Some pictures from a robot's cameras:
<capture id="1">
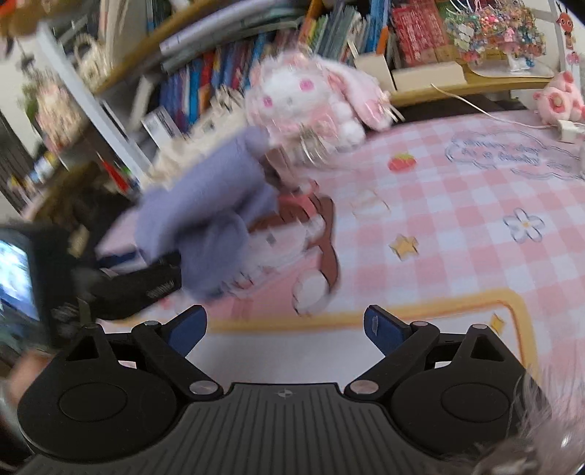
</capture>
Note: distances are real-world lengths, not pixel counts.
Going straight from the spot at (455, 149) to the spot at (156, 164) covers 55.3cm.
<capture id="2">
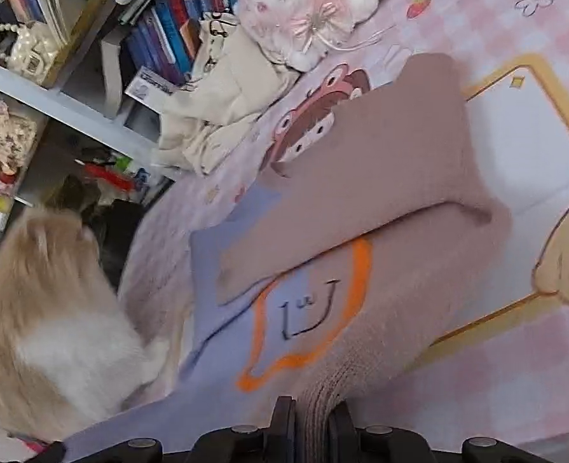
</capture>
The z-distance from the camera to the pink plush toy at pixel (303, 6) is 57.2cm.
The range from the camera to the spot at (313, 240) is 39.2cm.
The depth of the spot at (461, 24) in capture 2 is 42.2cm.
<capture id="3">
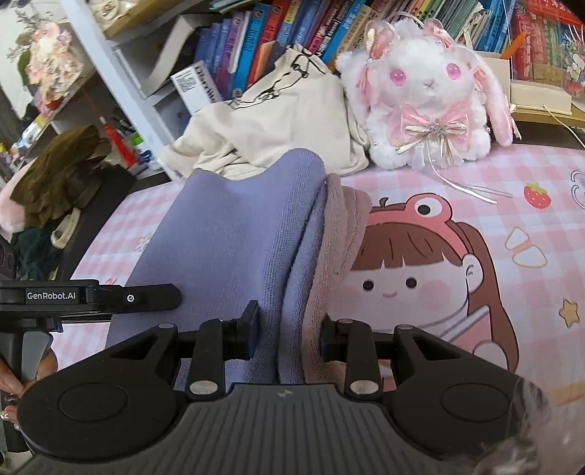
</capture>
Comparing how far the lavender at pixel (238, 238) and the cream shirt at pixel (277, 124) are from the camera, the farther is the cream shirt.
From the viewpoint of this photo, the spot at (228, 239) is 16.8cm away.
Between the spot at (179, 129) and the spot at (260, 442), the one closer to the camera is the spot at (260, 442).
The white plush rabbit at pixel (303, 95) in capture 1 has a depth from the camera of 32.8cm.
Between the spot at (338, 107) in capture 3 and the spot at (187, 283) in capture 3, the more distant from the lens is the spot at (338, 107) in capture 3.
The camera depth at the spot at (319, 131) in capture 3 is 31.2cm.
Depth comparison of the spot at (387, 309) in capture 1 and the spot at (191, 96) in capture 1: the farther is the spot at (191, 96) in capture 1.
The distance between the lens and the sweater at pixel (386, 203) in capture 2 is 32.8cm.
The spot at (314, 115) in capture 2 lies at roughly 57.4cm from the camera.
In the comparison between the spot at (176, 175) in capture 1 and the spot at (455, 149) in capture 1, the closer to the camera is the spot at (455, 149) in capture 1.
